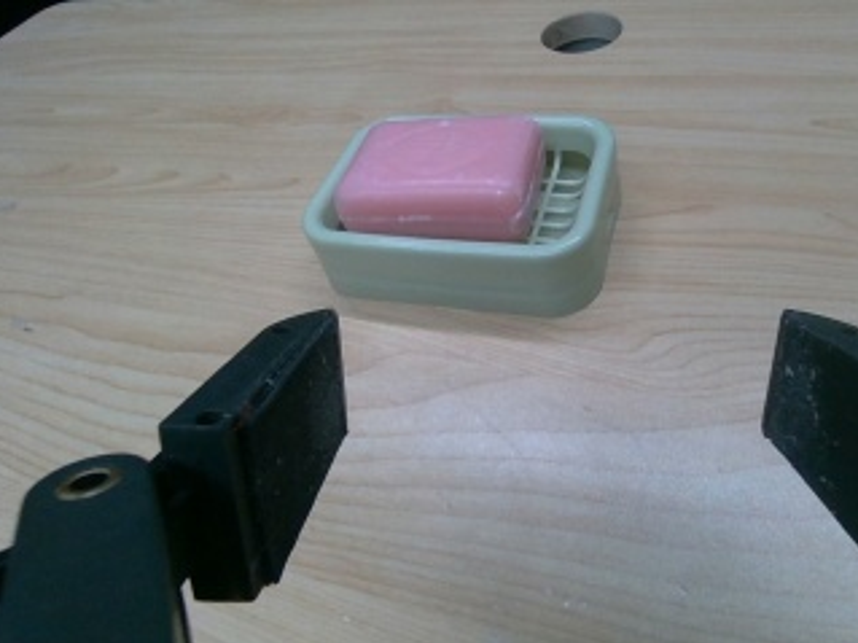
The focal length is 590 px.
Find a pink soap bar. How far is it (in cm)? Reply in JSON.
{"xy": [442, 173], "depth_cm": 22.2}
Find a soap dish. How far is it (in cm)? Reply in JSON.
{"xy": [533, 275], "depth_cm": 21.1}
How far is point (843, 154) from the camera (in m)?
0.255
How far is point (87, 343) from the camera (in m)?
0.263
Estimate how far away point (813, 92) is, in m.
0.283
